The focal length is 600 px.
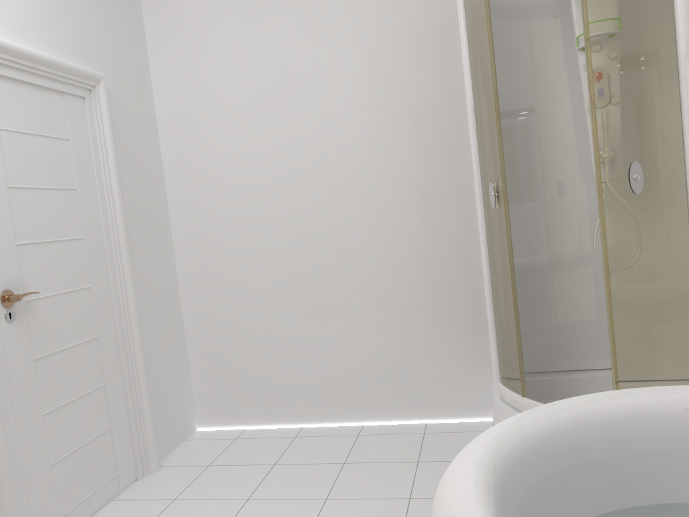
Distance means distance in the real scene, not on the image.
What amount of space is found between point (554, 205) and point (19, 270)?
2.30m

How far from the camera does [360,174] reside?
304 centimetres

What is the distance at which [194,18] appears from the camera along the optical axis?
3152 mm

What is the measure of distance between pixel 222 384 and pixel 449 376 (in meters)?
1.25

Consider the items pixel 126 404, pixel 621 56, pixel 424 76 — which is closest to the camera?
pixel 621 56

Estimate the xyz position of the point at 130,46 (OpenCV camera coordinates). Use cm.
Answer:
(-110, -109, 306)

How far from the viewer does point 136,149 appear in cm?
303

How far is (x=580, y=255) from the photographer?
9.27 feet

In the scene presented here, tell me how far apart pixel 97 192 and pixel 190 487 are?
1.37 metres

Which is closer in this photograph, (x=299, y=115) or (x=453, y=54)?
(x=453, y=54)

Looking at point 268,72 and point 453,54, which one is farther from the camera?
point 268,72

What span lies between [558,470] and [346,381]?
2.03 m

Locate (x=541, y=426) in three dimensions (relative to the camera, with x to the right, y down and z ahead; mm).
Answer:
(395, 337, 1196)

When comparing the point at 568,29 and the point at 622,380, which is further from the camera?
the point at 568,29

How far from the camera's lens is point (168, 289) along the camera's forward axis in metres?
3.20

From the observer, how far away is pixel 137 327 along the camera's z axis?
279 centimetres

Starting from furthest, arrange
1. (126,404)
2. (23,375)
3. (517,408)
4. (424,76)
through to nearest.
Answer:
(424,76) > (126,404) > (517,408) > (23,375)

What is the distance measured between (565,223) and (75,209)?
2206 mm

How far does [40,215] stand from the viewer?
231cm

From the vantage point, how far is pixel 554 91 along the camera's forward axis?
9.14ft

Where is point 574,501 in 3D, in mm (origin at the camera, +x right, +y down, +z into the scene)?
(462, 488, 1197)

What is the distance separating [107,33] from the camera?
288 centimetres

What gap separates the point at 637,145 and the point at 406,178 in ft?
4.05
